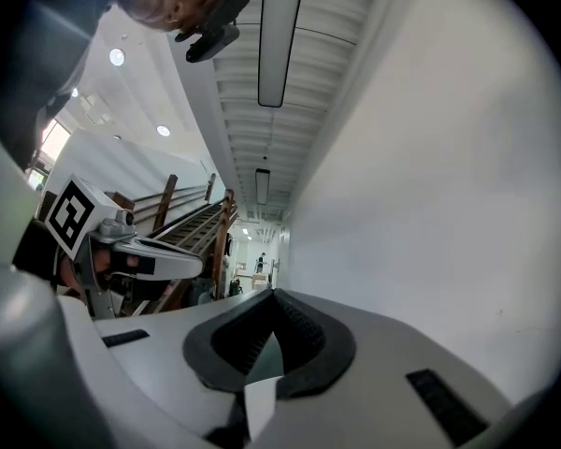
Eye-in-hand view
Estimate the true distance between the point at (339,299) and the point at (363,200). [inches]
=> 23.5 inches
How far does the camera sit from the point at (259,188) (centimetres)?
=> 221.6 centimetres
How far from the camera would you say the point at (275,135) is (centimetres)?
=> 151.1 centimetres
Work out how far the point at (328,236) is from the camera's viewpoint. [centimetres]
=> 105.7 centimetres
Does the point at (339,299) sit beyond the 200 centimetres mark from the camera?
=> no
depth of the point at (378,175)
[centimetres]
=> 56.0 centimetres
